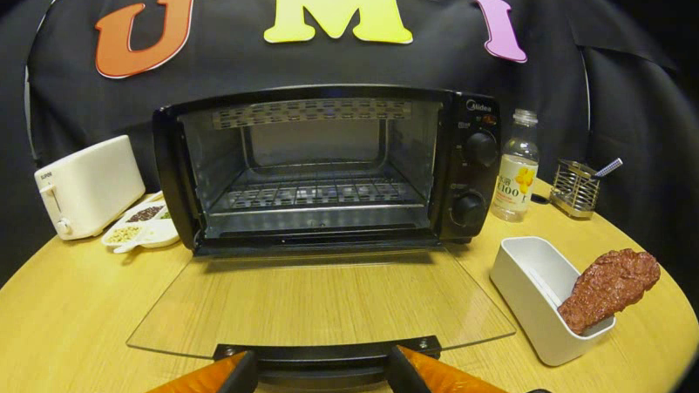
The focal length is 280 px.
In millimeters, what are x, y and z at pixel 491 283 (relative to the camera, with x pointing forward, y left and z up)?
(239, -144, -92)

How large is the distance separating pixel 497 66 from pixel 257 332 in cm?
80.3

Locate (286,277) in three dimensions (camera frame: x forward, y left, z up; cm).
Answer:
(25.1, 6.0, -8.7)

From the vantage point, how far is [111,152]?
14.16 inches

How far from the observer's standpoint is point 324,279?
0.249 metres

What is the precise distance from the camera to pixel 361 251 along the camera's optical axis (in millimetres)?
284

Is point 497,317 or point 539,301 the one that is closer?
point 539,301

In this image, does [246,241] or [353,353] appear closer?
[353,353]

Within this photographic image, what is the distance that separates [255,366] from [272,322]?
0.077 metres

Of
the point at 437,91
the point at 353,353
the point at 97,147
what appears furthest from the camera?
the point at 97,147

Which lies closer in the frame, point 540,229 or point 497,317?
point 497,317

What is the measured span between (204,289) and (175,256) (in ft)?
0.291

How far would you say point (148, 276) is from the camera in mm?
238

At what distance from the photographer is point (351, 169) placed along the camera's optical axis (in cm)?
43.1

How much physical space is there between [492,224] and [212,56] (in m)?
0.634

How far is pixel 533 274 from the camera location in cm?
23.2

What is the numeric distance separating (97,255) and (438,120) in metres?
0.468

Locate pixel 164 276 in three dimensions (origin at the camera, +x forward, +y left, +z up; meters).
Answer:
(0.240, 0.200, -0.091)

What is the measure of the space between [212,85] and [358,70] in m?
0.309

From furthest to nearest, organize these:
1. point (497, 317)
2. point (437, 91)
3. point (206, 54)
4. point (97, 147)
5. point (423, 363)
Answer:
point (206, 54) > point (97, 147) > point (437, 91) > point (497, 317) > point (423, 363)

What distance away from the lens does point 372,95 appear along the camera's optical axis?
223 mm

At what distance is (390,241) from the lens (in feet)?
0.897

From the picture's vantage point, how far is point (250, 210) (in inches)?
11.44
